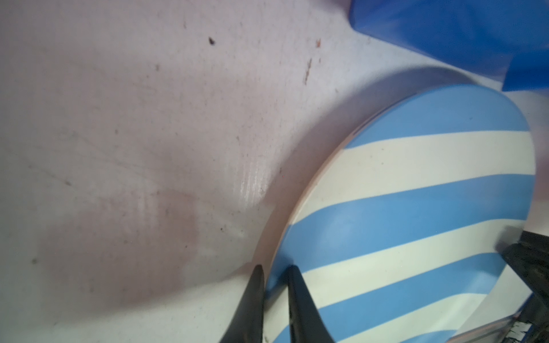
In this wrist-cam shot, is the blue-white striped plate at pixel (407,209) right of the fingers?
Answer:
Yes
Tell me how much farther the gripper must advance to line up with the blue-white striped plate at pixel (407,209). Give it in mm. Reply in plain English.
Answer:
The approach-axis offset between the TCP and the blue-white striped plate at pixel (407,209) is 23 mm.
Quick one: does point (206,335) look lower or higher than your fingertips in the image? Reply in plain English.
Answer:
In the image, point (206,335) appears lower than the fingertips.
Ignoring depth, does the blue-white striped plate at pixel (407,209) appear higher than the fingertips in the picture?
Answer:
Yes.
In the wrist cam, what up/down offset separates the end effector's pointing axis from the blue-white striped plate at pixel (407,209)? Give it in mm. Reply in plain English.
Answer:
To line the gripper up with the blue-white striped plate at pixel (407,209) in its own frame, it must move 21 mm up.
